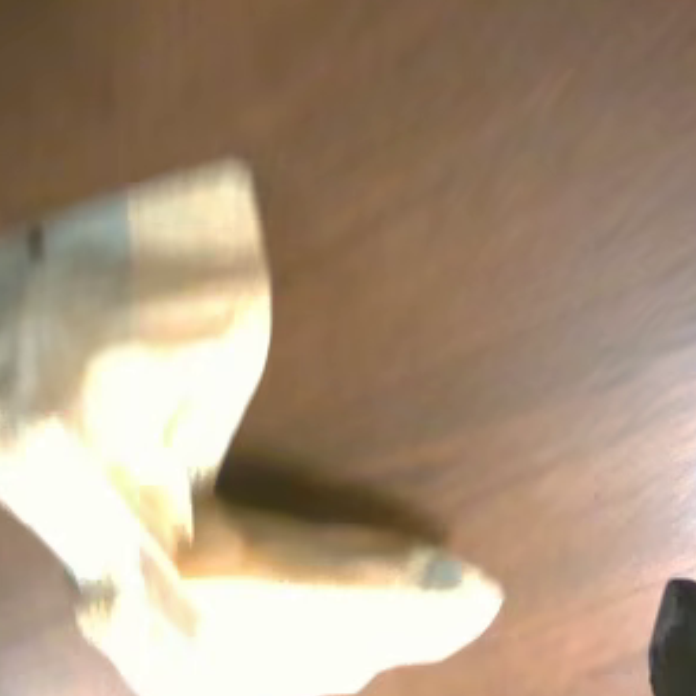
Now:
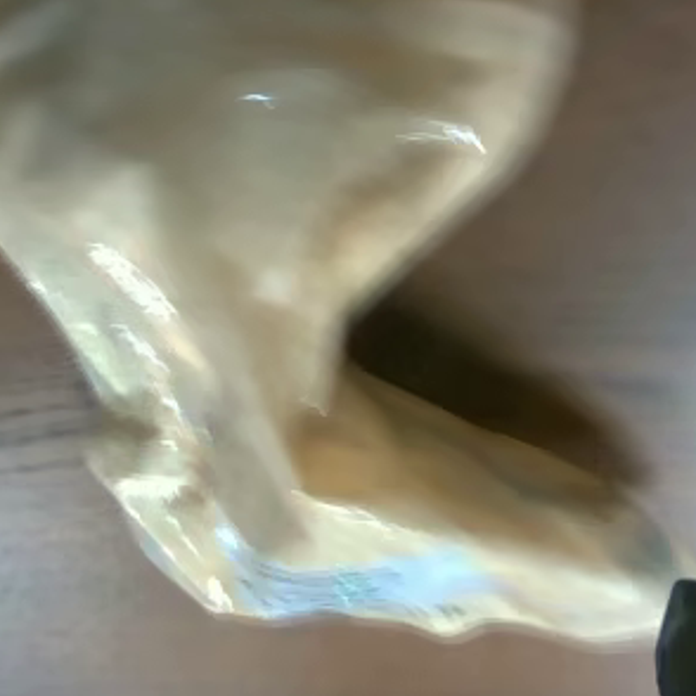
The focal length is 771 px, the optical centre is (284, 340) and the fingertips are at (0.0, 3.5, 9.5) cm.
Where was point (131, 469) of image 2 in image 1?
[105, 617]
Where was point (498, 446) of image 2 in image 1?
[322, 534]
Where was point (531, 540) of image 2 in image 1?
[347, 589]
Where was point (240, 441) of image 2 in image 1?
[153, 570]
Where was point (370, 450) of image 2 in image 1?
[227, 553]
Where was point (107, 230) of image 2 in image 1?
[44, 458]
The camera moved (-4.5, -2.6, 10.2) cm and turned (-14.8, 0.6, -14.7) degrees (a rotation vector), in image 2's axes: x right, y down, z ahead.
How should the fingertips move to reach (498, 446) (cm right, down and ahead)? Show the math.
In image 1: (322, 534)
Lens distortion: small
With the camera's turn undone = (322, 534) rotated by (14.8, -0.6, 14.7) degrees = (289, 335)
Disparity in x = 289 - 498 = -209 px
Pixels from centre = 289 - 284 = 5 px
Depth = (focal length * move right - pixels from centre * move ahead) / disparity = (771 * (-4.5) - 5 * 10.2) / (-209) = (-3469.5 - 51) / (-209) = -3520.5 / (-209) = 16.8 cm
Right of the camera = (x - centre x) * depth / focal length = (498 - 284) * 16.8 / 771 = 4.7 cm
Down from the camera = (y - centre y) * depth / focal length = (446 - 340) * 16.8 / 771 = 2.3 cm
Offset = (right, down, depth) - fingertips = (4.7, 2.3, 16.8) - (0.0, 3.5, 9.5) = (4.7, -1.2, 7.3) cm
Between the fingers? no
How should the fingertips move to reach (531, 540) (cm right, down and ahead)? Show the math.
In image 1: (347, 589)
Lens distortion: small
With the camera's turn undone = (347, 589) rotated by (14.8, -0.6, 14.7) degrees = (299, 390)
Disparity in x = 299 - 531 = -232 px
Pixels from centre = 299 - 284 = 15 px
Depth = (focal length * move right - pixels from centre * move ahead) / disparity = (771 * (-4.5) - 15 * 10.2) / (-232) = (-3469.5 - 153) / (-232) = -3622.5 / (-232) = 15.6 cm
Right of the camera = (x - centre x) * depth / focal length = (531 - 284) * 15.6 / 771 = 5.0 cm
Down from the camera = (y - centre y) * depth / focal length = (540 - 340) * 15.6 / 771 = 4.0 cm
Offset = (right, down, depth) - fingertips = (5.0, 4.0, 15.6) - (0.0, 3.5, 9.5) = (5.0, 0.5, 6.1) cm
Between the fingers? no
